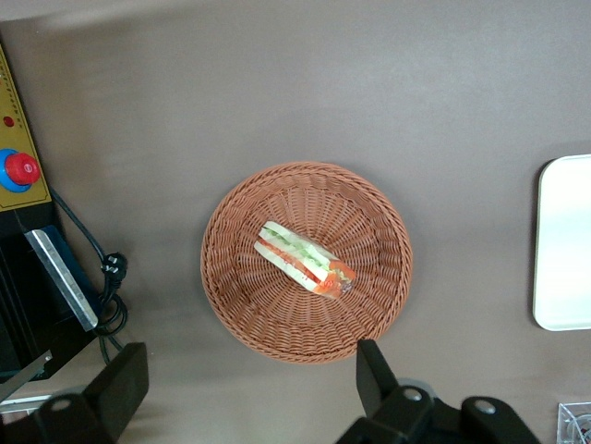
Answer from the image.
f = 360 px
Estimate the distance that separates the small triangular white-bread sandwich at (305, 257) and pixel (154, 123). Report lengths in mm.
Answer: 295mm
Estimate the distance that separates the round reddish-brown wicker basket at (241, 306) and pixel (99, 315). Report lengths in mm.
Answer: 217mm
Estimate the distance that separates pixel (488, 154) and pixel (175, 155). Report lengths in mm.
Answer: 449mm
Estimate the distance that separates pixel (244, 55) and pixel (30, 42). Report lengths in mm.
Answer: 301mm
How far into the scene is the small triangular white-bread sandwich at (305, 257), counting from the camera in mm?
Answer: 445mm
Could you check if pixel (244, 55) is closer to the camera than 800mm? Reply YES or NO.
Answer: YES
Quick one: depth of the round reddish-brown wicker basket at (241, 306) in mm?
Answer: 545mm
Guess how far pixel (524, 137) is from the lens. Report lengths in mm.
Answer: 498mm
